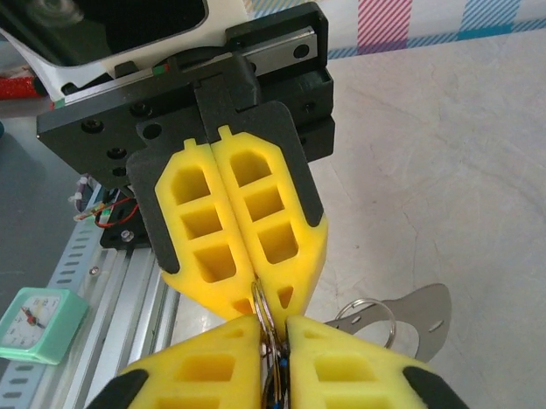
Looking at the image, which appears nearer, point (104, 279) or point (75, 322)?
point (75, 322)

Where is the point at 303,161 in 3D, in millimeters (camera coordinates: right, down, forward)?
(9, -13, 103)

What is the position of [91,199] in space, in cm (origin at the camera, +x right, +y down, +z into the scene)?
(-23.9, -0.6, 44.7)

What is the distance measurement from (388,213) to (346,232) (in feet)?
0.161

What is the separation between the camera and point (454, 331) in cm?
27.4

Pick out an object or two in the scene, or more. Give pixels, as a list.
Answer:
- keyring (263, 317)

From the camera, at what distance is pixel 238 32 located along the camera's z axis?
0.387 feet

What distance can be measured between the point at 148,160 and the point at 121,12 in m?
0.041

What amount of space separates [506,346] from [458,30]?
0.555m

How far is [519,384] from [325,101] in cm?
25.2

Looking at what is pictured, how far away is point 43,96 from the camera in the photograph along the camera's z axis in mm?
663

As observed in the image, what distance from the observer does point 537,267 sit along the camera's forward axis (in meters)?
0.296

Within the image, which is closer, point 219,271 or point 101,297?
point 219,271

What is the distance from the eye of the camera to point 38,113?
0.620 metres

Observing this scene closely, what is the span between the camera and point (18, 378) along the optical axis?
30.5 centimetres

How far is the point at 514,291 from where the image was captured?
0.286 metres

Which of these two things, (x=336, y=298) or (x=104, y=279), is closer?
(x=336, y=298)

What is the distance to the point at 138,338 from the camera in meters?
0.313
